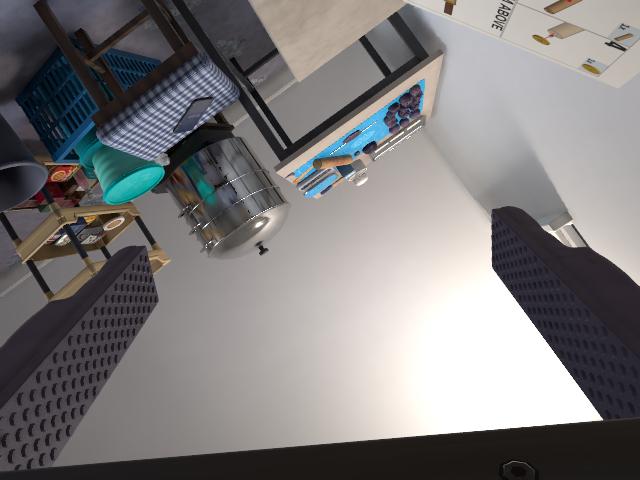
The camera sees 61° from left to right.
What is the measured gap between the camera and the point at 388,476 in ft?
0.229

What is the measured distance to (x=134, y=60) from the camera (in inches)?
76.73

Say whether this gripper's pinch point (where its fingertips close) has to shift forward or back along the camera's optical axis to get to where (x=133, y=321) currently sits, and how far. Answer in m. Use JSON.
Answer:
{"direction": "back", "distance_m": 0.022}

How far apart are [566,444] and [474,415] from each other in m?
2.777

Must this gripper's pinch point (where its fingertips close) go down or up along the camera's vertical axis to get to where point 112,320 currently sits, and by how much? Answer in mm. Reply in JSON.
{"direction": "down", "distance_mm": 19}

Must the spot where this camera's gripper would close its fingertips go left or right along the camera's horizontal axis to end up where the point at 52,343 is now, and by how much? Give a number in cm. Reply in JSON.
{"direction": "left", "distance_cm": 6.8}

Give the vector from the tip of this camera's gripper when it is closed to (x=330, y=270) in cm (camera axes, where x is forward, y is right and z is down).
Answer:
(254.2, 5.3, 14.7)

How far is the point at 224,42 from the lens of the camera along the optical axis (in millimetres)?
2259

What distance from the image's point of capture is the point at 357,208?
273.9 cm

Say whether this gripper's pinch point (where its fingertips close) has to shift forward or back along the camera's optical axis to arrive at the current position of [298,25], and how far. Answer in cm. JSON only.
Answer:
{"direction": "forward", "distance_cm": 42.9}

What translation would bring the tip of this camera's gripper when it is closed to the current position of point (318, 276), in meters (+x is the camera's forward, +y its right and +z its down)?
(2.550, -0.007, 0.178)

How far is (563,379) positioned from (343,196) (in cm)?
136.0

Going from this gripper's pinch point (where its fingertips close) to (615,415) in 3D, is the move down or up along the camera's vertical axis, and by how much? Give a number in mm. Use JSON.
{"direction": "down", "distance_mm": 31}

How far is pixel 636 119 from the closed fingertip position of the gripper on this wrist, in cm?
88.6

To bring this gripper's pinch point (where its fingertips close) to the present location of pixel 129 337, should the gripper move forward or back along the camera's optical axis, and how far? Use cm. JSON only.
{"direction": "back", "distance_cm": 2.6}

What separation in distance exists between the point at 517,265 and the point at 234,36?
229.2 centimetres

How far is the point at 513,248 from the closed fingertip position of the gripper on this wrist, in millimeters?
70

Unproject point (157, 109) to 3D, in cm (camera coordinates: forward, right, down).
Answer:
(143.2, -42.5, -34.1)

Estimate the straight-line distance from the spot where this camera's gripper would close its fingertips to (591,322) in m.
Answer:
0.104

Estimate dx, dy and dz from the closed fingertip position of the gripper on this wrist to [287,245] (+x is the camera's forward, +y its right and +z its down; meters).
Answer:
(2.578, -0.165, 0.022)
